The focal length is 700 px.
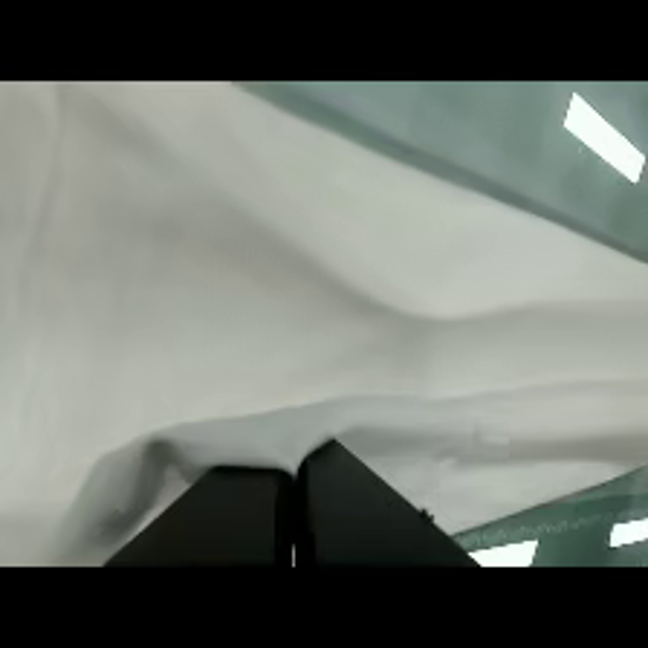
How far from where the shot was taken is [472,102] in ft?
1.09

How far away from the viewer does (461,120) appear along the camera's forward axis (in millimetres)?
329

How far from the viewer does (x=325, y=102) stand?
27.0 centimetres

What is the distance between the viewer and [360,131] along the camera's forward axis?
0.935ft

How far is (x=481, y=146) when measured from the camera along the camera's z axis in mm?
343

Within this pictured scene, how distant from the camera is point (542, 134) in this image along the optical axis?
378mm

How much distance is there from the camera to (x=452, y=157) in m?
0.33

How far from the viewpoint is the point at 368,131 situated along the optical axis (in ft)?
0.94

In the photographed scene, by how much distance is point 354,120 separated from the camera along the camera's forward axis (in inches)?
11.08
